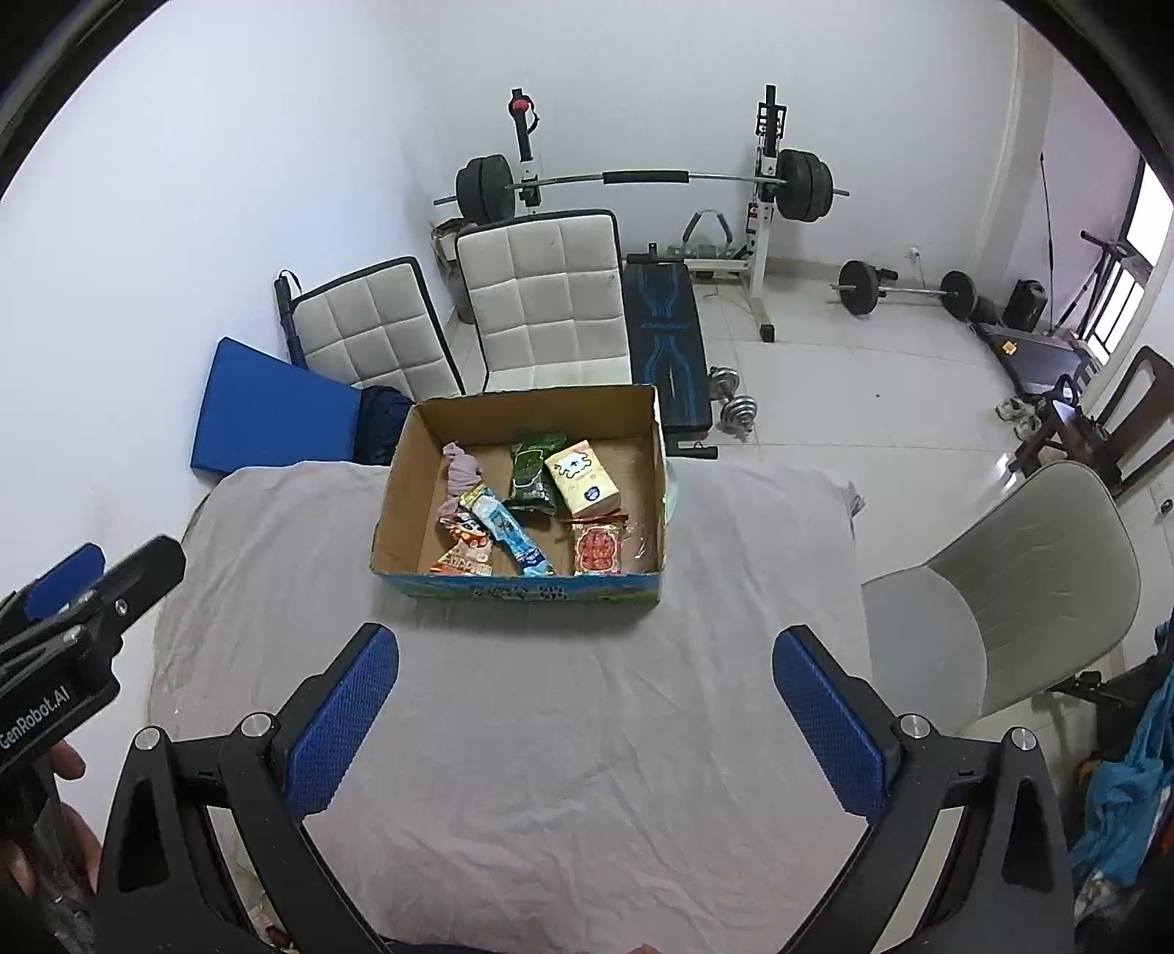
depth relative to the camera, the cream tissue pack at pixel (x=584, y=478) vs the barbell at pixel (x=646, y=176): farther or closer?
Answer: closer
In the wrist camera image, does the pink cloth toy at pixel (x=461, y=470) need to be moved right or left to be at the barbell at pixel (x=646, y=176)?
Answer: right
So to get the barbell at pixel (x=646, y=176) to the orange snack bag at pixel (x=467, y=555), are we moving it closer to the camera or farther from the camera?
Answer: closer
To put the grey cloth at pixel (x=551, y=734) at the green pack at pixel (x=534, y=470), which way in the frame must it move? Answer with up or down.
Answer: up
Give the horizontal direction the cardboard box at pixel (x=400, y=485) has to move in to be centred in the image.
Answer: right
